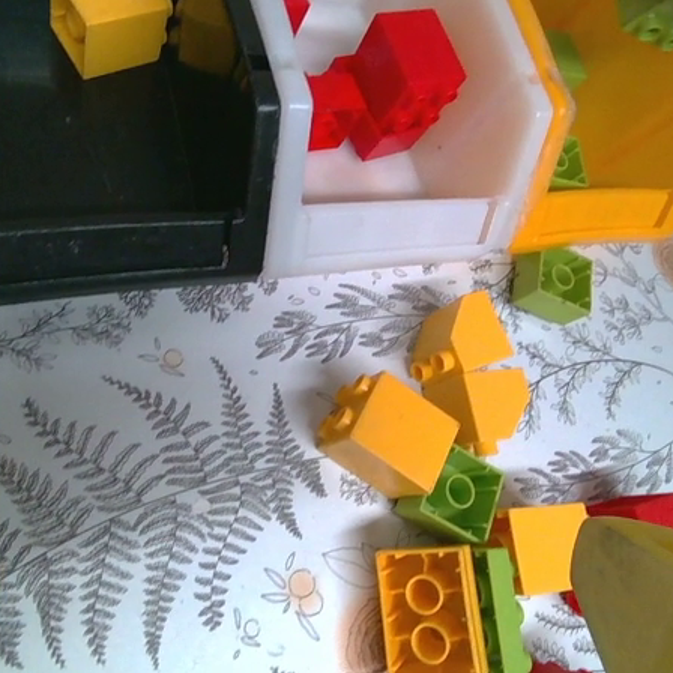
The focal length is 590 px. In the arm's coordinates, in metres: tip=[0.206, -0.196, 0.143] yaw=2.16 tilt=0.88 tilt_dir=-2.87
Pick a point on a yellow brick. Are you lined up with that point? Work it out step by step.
Yellow brick: pixel (383, 431)
Going straight down, the gripper lands at: (155, 555)
Offset right in the picture ≈ 0.077 m
Offset up in the picture ≈ 0.042 m
Picture right, in the arm's axes = (cos(yaw), sin(yaw)) = (cos(2.16), sin(2.16)) = (-0.556, 0.831)
Picture up, in the arm's axes = (-sin(yaw), cos(yaw)) = (-0.831, -0.556)
Move = offset right × picture right + offset up × picture up = 0.077 × (-0.556, 0.831) + 0.042 × (-0.831, -0.556) = (-0.078, 0.041) m
Goal = tip + move = (0.206, -0.196) + (-0.078, 0.041) = (0.128, -0.155) m
Distance to move = √((-0.078)² + 0.041²) = 0.088 m
Lined up (within 0.02 m)? 0.088 ≥ 0.02, so no
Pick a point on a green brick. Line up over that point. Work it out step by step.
Green brick: pixel (457, 513)
Going straight down, the gripper lands at: (155, 555)
Offset right in the picture ≈ 0.119 m
Offset up in the picture ≈ 0.014 m
Picture right, in the arm's axes = (cos(yaw), sin(yaw)) = (cos(2.16), sin(2.16)) = (-0.556, 0.831)
Picture up, in the arm's axes = (-sin(yaw), cos(yaw)) = (-0.831, -0.556)
Move = offset right × picture right + offset up × picture up = 0.119 × (-0.556, 0.831) + 0.014 × (-0.831, -0.556) = (-0.078, 0.091) m
Goal = tip + move = (0.206, -0.196) + (-0.078, 0.091) = (0.128, -0.105) m
Distance to move = √((-0.078)² + 0.091²) = 0.120 m
Already lined up (within 0.02 m)? 0.120 ≥ 0.02, so no
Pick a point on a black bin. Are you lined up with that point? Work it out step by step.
Black bin: pixel (33, 182)
Going straight down, the gripper lands at: (155, 555)
Offset right in the picture ≈ -0.058 m
Offset up in the picture ≈ 0.141 m
Picture right, in the arm's axes = (cos(yaw), sin(yaw)) = (cos(2.16), sin(2.16)) = (-0.556, 0.831)
Picture up, in the arm's axes = (-sin(yaw), cos(yaw)) = (-0.831, -0.556)
Move = offset right × picture right + offset up × picture up = -0.058 × (-0.556, 0.831) + 0.141 × (-0.831, -0.556) = (-0.085, -0.127) m
Goal = tip + move = (0.206, -0.196) + (-0.085, -0.127) = (0.121, -0.323) m
Distance to move = √((-0.085)² + (-0.127)²) = 0.153 m
Lined up (within 0.02 m)? 0.153 ≥ 0.02, so no
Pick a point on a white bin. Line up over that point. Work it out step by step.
White bin: pixel (464, 187)
Going straight down, the gripper lands at: (155, 555)
Offset right in the picture ≈ 0.128 m
Offset up in the picture ≈ 0.159 m
Picture right, in the arm's axes = (cos(yaw), sin(yaw)) = (cos(2.16), sin(2.16)) = (-0.556, 0.831)
Picture up, in the arm's axes = (-sin(yaw), cos(yaw)) = (-0.831, -0.556)
Move = offset right × picture right + offset up × picture up = 0.128 × (-0.556, 0.831) + 0.159 × (-0.831, -0.556) = (-0.203, 0.018) m
Goal = tip + move = (0.206, -0.196) + (-0.203, 0.018) = (0.003, -0.178) m
Distance to move = √((-0.203)² + 0.018²) = 0.204 m
Already lined up (within 0.02 m)? 0.204 ≥ 0.02, so no
